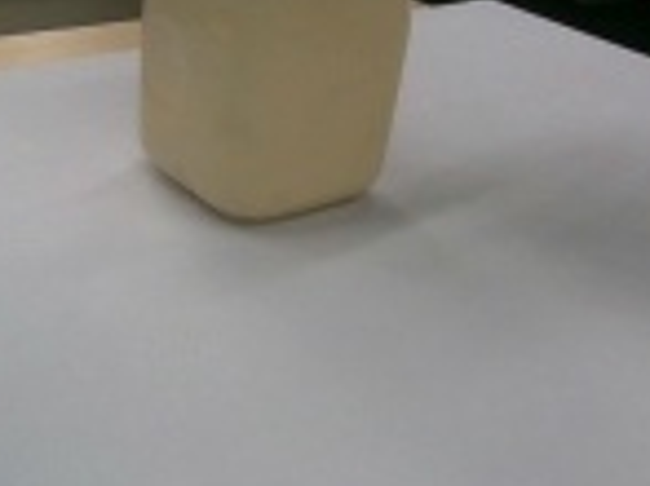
depth to the cup near x=271, y=46 = 329 millimetres
the spot at x=11, y=24 distance from lens = 1724 millimetres
estimated 3D distance, the cup near x=271, y=46 to the spot at x=254, y=324 = 95 millimetres
